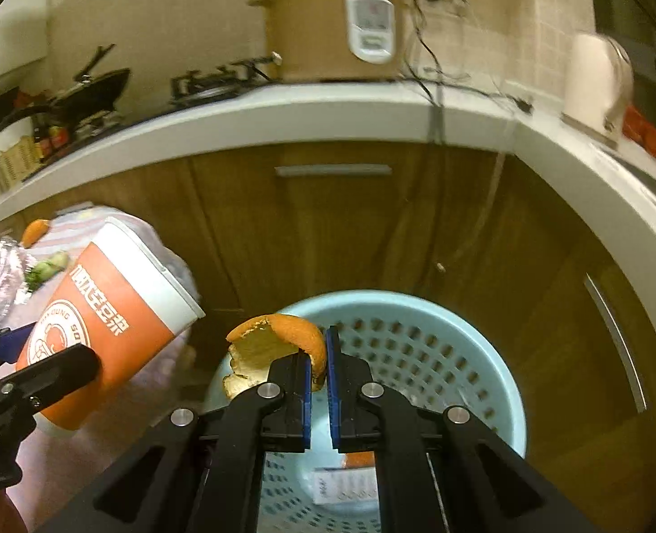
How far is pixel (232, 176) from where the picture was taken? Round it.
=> 35 cm
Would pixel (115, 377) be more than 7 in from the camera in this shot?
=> No
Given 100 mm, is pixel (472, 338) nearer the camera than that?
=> No
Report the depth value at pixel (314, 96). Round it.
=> 29 cm
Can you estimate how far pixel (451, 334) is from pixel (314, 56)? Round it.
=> 46 cm
